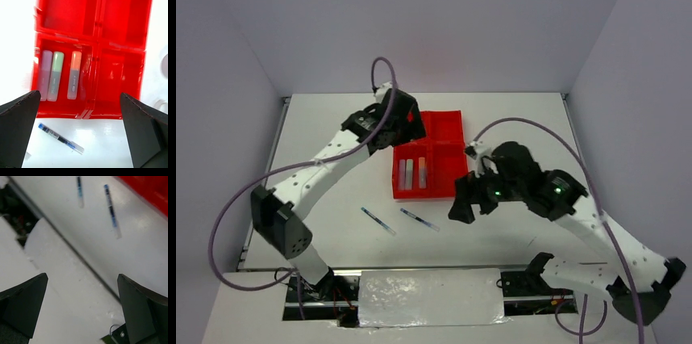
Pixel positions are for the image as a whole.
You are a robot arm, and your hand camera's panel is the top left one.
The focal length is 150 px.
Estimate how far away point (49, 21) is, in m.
0.349
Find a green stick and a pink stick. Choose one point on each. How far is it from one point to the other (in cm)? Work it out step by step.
Green stick: at (56, 75), depth ≈ 34.8 cm
Pink stick: at (45, 75), depth ≈ 34.1 cm
Gap in the image plane ≈ 2.3 cm
Depth gap = 34.8 - 34.1 = 0.7 cm
Distance = √(gap in the image plane² + depth gap²) = √(2.3² + 0.7²) = 2.4 cm
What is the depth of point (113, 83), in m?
0.406
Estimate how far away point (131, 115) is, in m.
0.113
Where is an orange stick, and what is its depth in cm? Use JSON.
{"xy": [74, 75], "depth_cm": 36.1}
